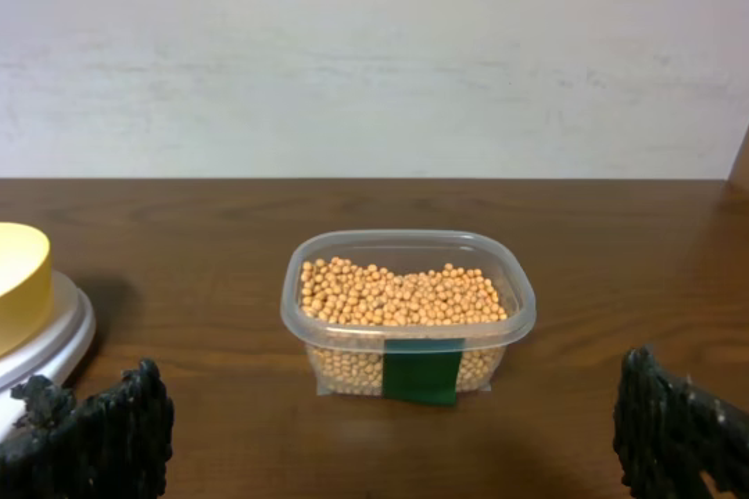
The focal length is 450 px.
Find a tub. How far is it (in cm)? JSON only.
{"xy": [408, 312], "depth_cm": 29.5}
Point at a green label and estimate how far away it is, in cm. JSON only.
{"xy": [422, 373], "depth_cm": 27.2}
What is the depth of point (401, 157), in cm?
61.4
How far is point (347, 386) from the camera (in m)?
0.288
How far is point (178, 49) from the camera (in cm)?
52.2
